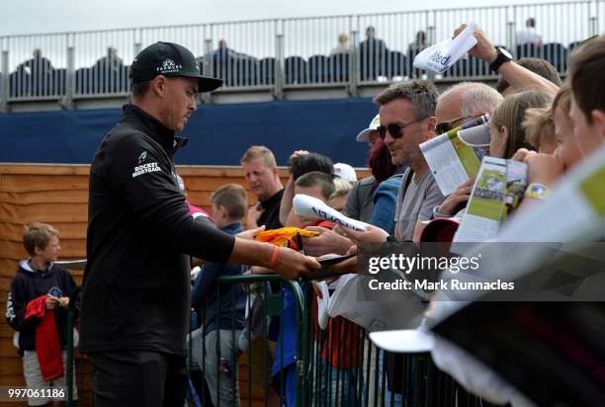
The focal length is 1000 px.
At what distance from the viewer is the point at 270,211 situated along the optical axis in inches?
295

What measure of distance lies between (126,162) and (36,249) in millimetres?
5172

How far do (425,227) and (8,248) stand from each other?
24.8ft

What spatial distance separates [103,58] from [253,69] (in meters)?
3.42

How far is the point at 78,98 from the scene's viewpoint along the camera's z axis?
21.3 meters

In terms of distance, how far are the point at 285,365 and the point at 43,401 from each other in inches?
148

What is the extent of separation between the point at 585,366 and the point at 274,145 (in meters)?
17.0

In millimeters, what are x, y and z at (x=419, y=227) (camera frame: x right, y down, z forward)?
(431, 89, 3674)

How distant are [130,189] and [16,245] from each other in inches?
230

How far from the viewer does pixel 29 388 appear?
923cm

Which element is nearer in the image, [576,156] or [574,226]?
[574,226]

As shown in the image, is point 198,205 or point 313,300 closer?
point 313,300

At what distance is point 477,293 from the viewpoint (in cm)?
173

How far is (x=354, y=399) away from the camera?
4.89 m

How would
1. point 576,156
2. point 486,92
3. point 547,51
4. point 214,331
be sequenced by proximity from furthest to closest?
point 547,51, point 214,331, point 486,92, point 576,156

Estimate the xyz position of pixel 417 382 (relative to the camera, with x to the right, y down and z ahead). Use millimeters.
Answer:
(466, 726, 4043)

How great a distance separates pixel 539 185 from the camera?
2.45m

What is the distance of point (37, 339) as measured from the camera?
30.2ft

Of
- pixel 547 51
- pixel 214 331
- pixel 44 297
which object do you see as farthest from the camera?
pixel 547 51

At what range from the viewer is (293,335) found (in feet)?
20.1

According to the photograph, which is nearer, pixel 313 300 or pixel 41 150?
pixel 313 300

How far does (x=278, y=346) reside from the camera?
6.11m

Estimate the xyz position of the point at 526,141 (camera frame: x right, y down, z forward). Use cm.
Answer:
(74, -20, 331)
